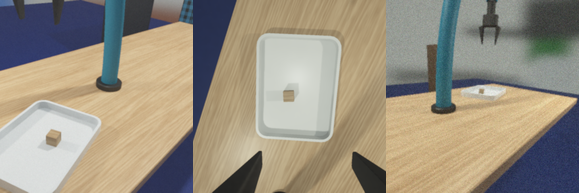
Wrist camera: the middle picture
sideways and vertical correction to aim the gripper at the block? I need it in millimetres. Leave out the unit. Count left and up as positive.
[23, 13]
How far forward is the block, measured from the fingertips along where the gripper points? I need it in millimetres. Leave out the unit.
242
